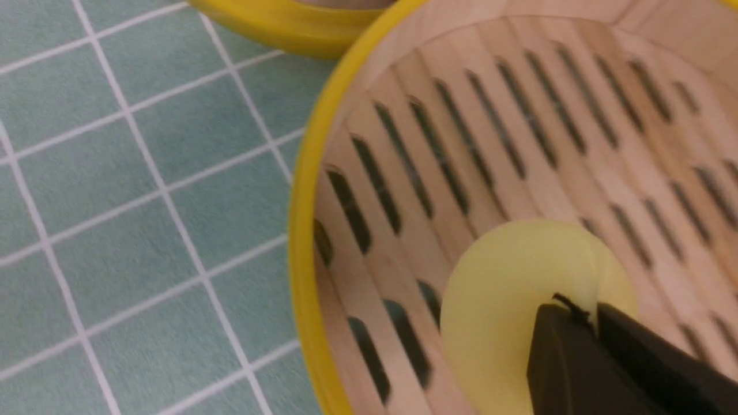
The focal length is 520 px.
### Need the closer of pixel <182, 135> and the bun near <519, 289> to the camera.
The bun near <519, 289>.

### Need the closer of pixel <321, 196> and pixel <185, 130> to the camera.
Pixel <321, 196>.

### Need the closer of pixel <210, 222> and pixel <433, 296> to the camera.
Pixel <433, 296>.

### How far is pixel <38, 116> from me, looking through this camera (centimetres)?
About 22.0 centimetres.

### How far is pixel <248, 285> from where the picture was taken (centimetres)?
About 20.9 centimetres.

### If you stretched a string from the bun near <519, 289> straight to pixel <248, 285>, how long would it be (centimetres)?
About 12.4 centimetres.

